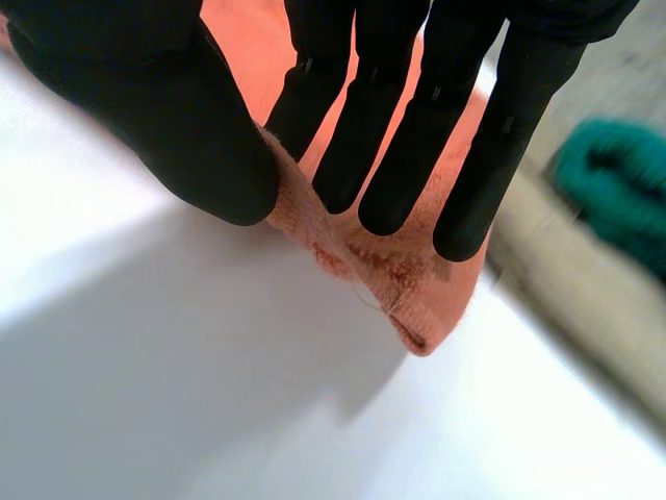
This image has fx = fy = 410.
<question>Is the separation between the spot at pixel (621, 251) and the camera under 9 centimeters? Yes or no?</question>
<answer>No.</answer>
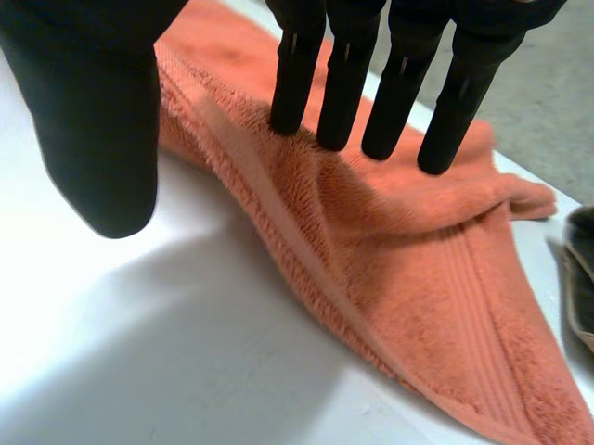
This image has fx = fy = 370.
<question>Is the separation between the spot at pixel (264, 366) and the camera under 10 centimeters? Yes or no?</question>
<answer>No.</answer>
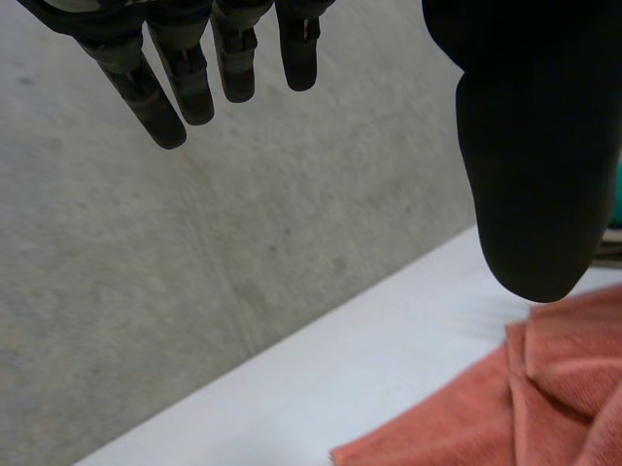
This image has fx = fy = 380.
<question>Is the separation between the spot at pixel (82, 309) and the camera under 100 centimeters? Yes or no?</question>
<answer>Yes.</answer>
